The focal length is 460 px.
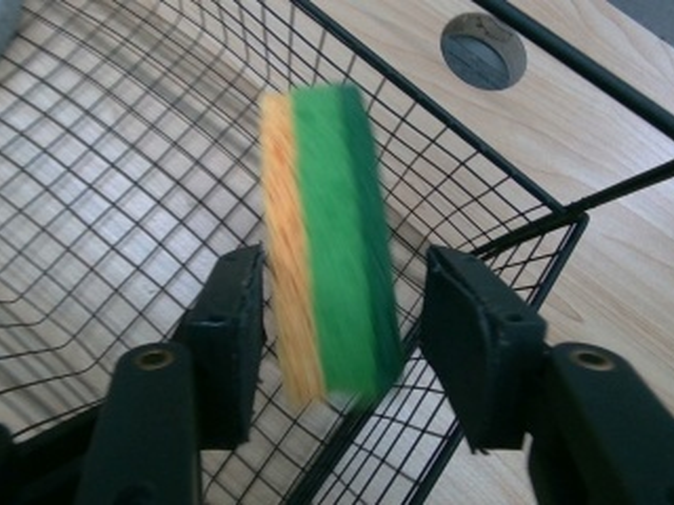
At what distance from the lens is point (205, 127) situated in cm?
20.5

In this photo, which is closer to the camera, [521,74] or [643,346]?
[643,346]

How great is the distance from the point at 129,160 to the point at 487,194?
16.8 centimetres

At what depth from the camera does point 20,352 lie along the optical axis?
168 millimetres

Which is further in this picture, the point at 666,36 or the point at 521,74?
the point at 666,36

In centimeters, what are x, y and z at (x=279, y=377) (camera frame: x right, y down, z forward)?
(-2.4, 5.1, 18.5)

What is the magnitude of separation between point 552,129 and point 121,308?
0.749ft

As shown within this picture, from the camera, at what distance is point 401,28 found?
24.4 cm

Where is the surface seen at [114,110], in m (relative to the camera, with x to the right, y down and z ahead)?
(-0.100, -0.064, 0.199)

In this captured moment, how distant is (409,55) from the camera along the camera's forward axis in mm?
241

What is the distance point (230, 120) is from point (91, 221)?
0.08m

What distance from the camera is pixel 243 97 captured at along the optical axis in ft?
0.70

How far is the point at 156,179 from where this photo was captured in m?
0.20

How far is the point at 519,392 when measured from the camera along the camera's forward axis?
73 millimetres

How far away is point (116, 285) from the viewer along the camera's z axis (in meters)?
0.18

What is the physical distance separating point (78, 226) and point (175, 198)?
1.61 inches

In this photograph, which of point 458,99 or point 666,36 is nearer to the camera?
point 458,99
